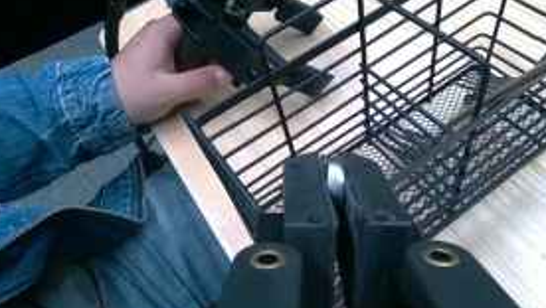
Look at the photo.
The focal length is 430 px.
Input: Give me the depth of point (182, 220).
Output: It's about 38.6 centimeters away.
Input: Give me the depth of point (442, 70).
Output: It's about 33.6 centimeters away.
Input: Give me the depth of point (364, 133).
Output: It's about 31.9 centimeters away.
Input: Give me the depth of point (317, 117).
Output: It's about 34.5 centimeters away.
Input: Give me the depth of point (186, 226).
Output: It's about 38.3 centimeters away.
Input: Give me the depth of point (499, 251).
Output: It's about 25.6 centimeters away.
